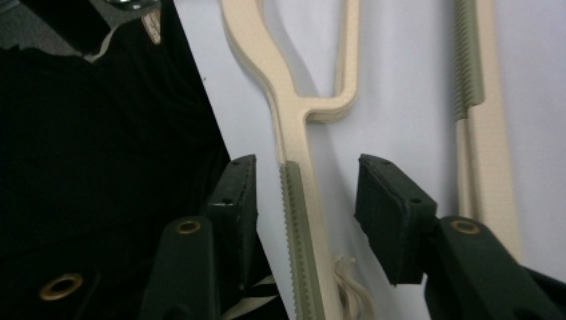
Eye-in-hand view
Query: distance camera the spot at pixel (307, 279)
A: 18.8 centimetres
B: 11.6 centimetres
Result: B
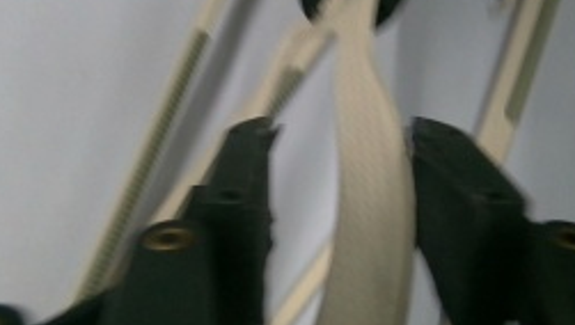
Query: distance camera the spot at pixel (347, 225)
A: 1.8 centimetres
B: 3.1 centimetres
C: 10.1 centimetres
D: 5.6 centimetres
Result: C
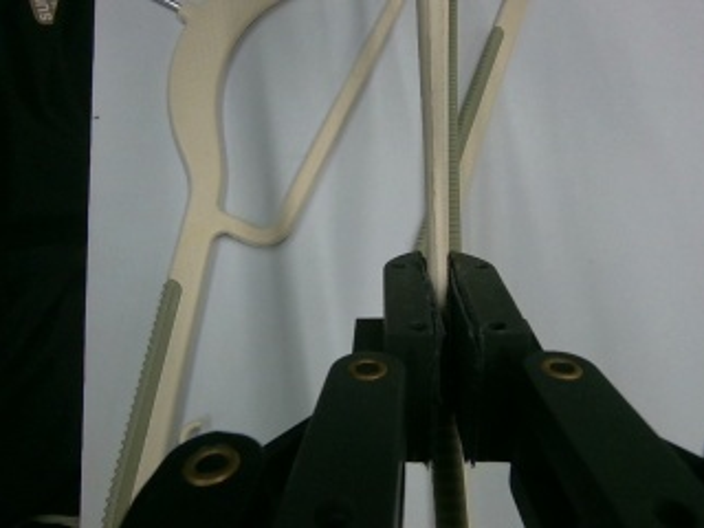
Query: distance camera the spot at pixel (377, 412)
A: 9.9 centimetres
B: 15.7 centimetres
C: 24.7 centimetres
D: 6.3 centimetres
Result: D
